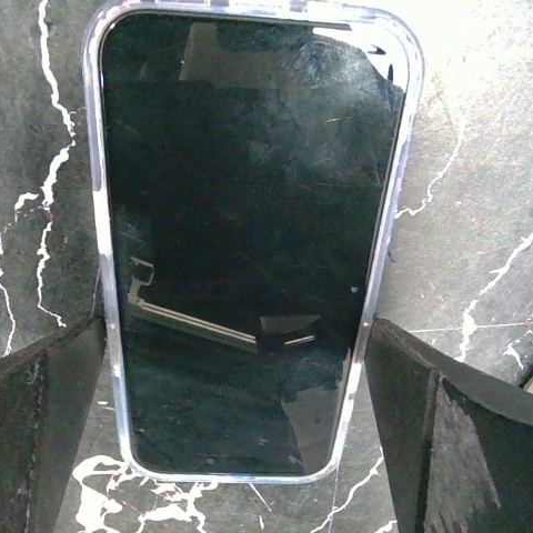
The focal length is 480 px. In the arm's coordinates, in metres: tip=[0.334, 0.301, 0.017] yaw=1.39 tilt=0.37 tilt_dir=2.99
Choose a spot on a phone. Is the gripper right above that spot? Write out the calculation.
Phone: pixel (253, 99)
Spot straight below the gripper: (230, 328)
Error right in the picture ≈ 0.007 m
Error up in the picture ≈ 0.068 m
Picture right, in the arm's axes = (cos(yaw), sin(yaw)) = (cos(1.39), sin(1.39)) = (0.180, 0.984)
Picture up, in the arm's axes = (-sin(yaw), cos(yaw)) = (-0.984, 0.180)
Move = error right · picture right + error up · picture up = 0.007 · (0.180, 0.984) + 0.068 · (-0.984, 0.180) = (-0.066, 0.019) m
Goal = tip + move = (0.334, 0.301) + (-0.066, 0.019) = (0.268, 0.320) m
Distance to move = √((-0.066)² + 0.019²) = 0.069 m
Lined up (within 0.02 m)? 0.069 ≥ 0.02, so no
